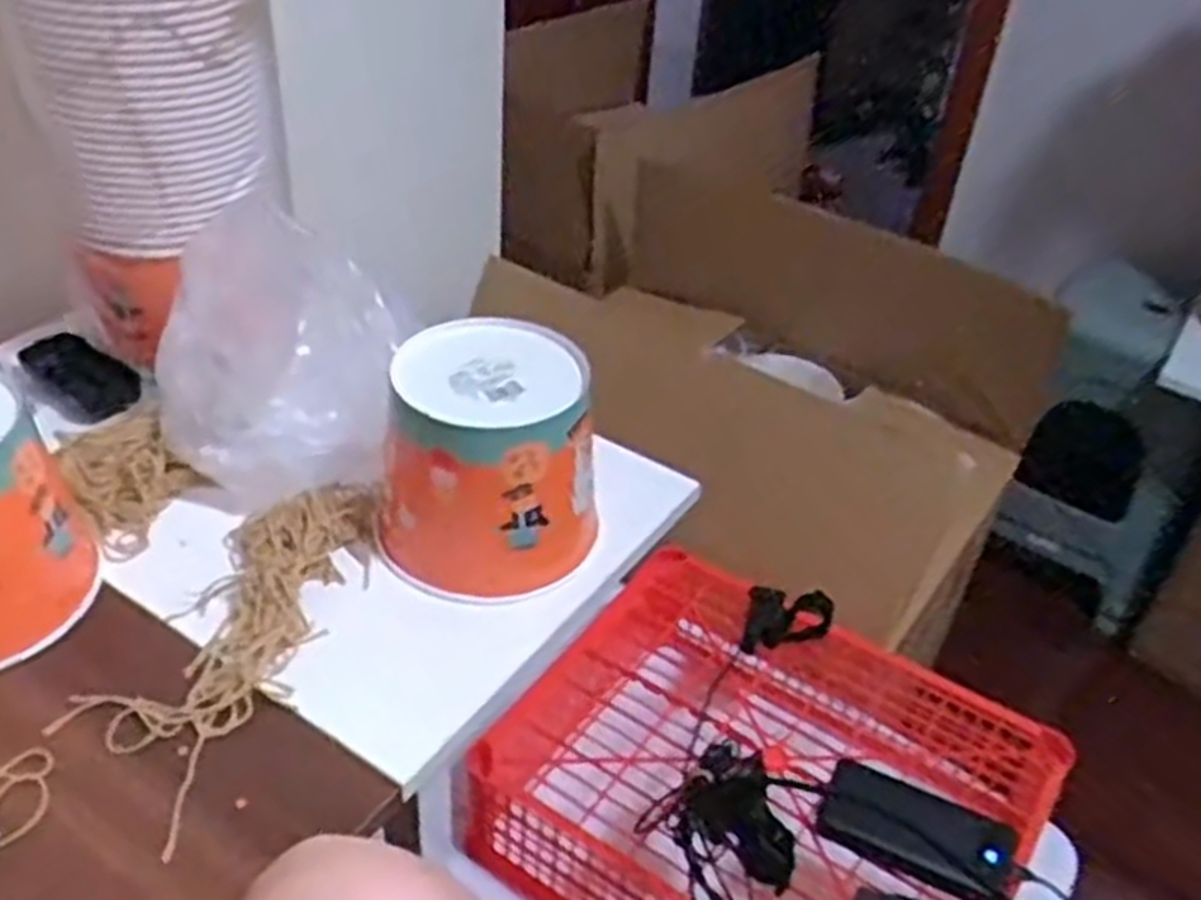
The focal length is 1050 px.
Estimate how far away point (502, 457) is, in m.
0.64
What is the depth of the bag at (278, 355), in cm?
72.8
